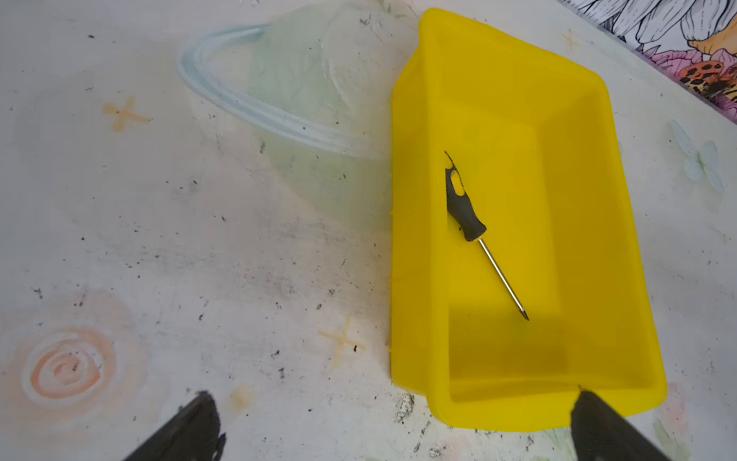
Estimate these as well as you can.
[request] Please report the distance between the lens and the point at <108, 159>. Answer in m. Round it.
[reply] 0.23 m, roughly.
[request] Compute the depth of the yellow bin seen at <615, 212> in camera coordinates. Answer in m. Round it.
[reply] I'd say 0.27 m.
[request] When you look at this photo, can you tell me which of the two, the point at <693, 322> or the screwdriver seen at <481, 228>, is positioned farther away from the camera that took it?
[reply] Looks like the point at <693, 322>.
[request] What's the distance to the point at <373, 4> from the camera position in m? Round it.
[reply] About 0.33 m.
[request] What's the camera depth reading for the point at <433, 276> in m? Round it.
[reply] The point at <433, 276> sits about 0.20 m away.
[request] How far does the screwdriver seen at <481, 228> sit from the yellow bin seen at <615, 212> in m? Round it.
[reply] About 0.11 m, straight-line.
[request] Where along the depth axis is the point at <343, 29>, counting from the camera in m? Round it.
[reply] Its depth is about 0.31 m.
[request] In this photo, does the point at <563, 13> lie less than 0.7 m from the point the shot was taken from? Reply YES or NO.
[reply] YES
